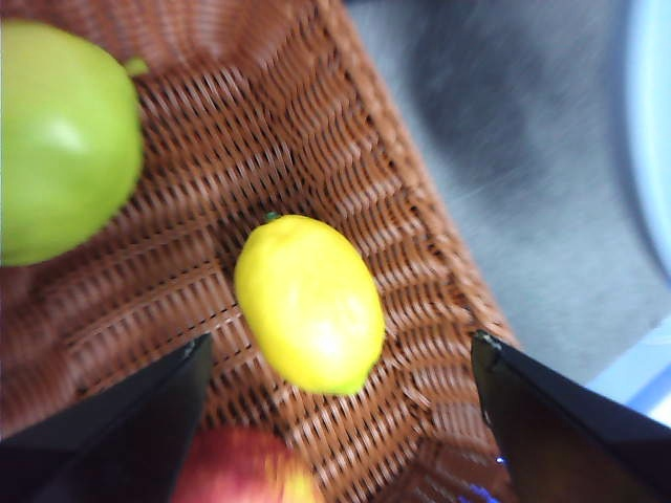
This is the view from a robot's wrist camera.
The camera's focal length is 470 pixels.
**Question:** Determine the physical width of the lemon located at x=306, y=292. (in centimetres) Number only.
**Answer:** 5.3

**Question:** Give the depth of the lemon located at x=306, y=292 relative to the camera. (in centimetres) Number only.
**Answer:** 18.4

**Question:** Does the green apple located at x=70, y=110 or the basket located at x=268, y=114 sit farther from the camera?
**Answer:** basket

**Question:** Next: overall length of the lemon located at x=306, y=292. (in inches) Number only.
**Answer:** 3.1

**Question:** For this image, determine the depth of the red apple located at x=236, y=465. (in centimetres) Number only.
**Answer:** 16.0

